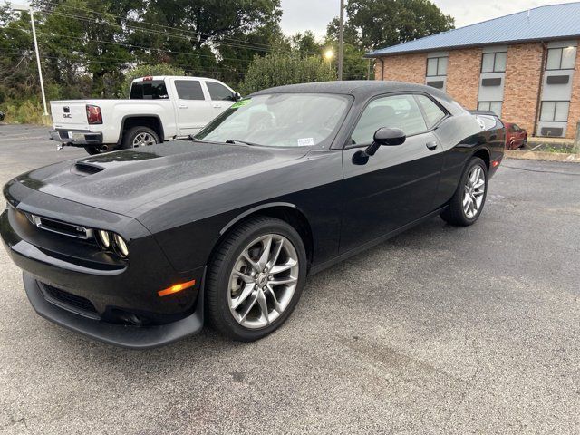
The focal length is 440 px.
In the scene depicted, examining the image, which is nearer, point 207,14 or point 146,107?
point 146,107

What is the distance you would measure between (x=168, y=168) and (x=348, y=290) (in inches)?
62.8

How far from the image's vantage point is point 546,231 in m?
4.74

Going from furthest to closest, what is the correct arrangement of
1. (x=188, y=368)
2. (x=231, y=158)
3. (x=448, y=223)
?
(x=448, y=223), (x=231, y=158), (x=188, y=368)

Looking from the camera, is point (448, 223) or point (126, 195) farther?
point (448, 223)

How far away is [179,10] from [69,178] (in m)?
50.7

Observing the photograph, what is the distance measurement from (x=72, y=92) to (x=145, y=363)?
46.2 m

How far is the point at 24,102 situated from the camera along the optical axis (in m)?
35.0

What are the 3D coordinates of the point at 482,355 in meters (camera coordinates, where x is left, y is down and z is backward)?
(-1.09, 0.78, -2.51)

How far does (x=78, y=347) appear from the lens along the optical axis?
2621mm

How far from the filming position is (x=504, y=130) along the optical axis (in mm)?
5367

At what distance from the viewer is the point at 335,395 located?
2.19 meters

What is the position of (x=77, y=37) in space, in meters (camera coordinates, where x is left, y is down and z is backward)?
(20.88, -17.67, -43.62)

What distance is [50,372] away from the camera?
2.39m

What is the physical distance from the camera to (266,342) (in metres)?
2.68

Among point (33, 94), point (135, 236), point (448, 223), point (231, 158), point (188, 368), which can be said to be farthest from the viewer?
point (33, 94)

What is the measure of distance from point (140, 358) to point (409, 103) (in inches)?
119

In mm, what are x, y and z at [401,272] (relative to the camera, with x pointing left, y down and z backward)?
(-932, 456, -3697)

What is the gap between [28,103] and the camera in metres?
32.5

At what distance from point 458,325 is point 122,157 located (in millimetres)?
2549

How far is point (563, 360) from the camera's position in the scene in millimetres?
2451

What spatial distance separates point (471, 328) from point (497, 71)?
101 feet

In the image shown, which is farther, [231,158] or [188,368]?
[231,158]
